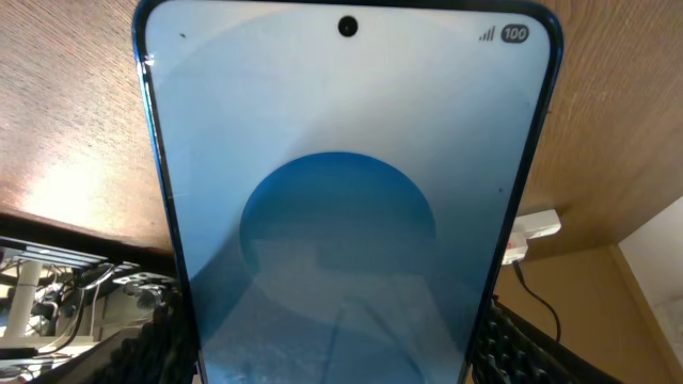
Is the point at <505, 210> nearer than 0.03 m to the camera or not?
No.

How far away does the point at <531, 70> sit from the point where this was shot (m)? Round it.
0.06 m.

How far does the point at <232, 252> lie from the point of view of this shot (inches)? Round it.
3 in.

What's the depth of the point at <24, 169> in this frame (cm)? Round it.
27 cm.

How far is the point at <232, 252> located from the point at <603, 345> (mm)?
960 mm.

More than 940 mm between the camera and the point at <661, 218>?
No.

